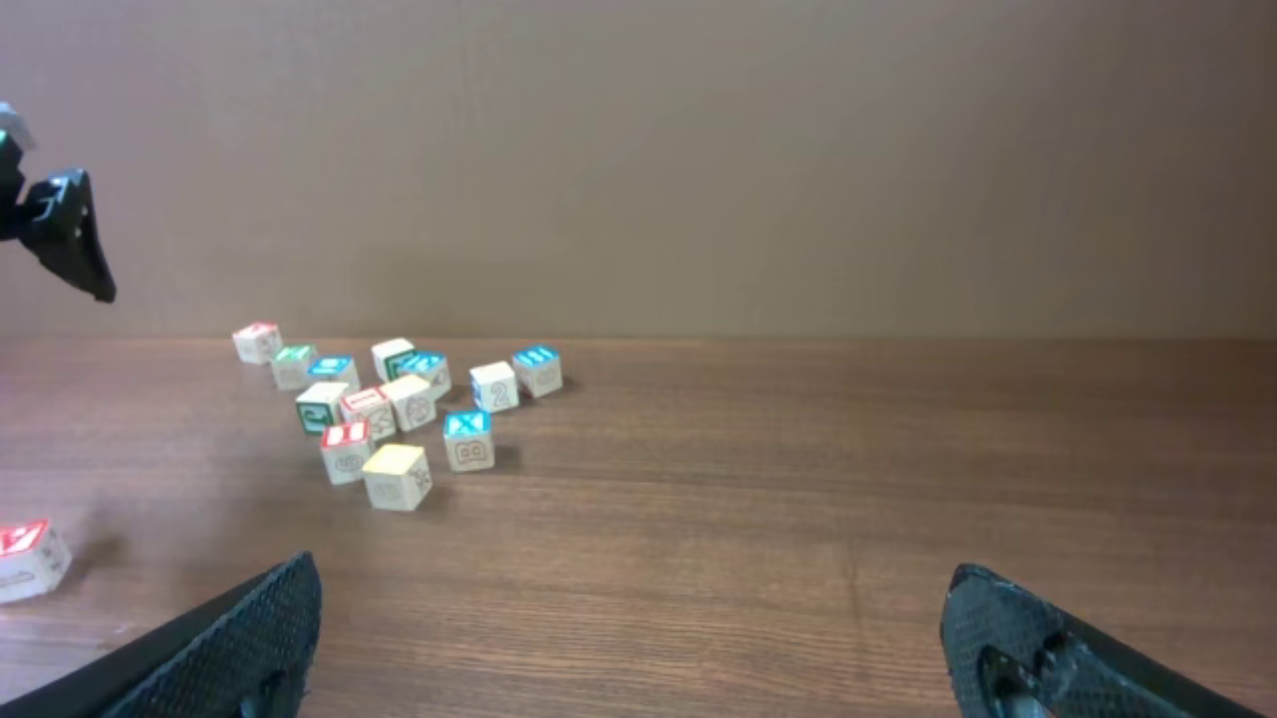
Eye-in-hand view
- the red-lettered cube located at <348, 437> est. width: 0.033 m
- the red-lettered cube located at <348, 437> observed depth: 0.440 m
